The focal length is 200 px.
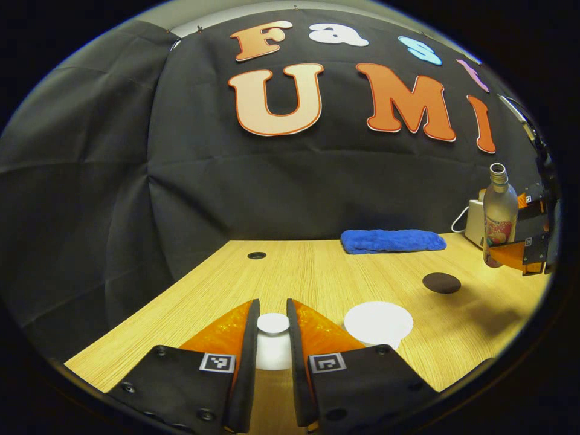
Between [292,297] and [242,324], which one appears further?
[292,297]

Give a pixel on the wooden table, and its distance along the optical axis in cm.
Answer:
[316, 272], 44.8 cm

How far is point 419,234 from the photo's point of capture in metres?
0.525

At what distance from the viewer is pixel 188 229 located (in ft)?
2.064

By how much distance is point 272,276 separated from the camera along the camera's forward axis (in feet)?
1.407

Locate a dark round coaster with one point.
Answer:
[441, 283]

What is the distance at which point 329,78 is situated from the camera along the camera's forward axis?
0.464 m

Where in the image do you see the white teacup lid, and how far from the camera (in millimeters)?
(273, 344), 88 millimeters

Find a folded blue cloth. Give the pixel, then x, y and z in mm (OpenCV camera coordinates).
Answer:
(392,240), at (312, 77, 524)

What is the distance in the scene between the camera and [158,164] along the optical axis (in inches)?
21.09

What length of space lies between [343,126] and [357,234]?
1.264ft

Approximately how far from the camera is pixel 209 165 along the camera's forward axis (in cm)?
58.0

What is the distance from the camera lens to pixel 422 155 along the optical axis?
0.496 metres

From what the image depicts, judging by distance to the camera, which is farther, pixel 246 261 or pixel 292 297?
pixel 246 261

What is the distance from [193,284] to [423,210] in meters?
0.741

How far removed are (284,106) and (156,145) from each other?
0.469 m

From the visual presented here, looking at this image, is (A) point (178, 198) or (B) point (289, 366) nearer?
(B) point (289, 366)

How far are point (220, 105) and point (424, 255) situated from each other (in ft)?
2.757

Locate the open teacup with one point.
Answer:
(378,323)

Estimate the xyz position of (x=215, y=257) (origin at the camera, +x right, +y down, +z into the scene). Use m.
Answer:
(-0.221, 0.138, 0.540)

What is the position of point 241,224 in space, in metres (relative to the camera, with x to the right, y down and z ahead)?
(-0.169, 0.027, 0.657)

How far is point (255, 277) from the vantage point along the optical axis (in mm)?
421
